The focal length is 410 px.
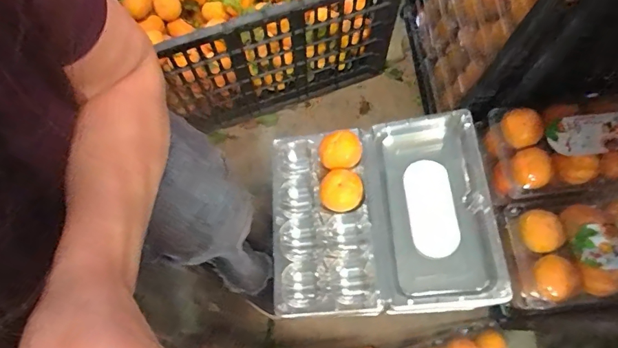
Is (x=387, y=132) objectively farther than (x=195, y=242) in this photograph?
Yes

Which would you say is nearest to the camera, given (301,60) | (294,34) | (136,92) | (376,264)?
(136,92)

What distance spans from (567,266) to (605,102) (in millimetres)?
258

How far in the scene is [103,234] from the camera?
0.833 feet

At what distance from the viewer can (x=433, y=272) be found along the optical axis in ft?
1.753

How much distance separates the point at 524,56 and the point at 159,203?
495 mm

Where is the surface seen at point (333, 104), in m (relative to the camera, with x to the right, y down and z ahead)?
(0.053, -0.151, 0.884)

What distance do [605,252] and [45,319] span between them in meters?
0.620

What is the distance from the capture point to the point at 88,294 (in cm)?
22.5

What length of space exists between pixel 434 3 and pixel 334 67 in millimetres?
224

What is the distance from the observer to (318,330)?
0.717 m

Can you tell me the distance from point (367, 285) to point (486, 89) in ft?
1.167

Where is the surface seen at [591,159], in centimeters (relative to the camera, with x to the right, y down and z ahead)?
(39.7, -2.0, 57.6)

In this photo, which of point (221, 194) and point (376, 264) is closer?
point (221, 194)

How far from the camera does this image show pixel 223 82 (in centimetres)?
74.4

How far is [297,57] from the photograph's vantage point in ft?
2.439

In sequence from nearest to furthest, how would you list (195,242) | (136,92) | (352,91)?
(136,92) → (195,242) → (352,91)

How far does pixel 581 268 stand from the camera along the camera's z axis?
1.766 feet

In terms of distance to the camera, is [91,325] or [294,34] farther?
[294,34]

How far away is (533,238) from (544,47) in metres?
0.254

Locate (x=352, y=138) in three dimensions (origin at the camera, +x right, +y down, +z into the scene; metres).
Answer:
(0.063, -0.051, 0.587)

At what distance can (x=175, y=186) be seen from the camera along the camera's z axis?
0.356m

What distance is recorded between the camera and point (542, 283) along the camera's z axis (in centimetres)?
54.0
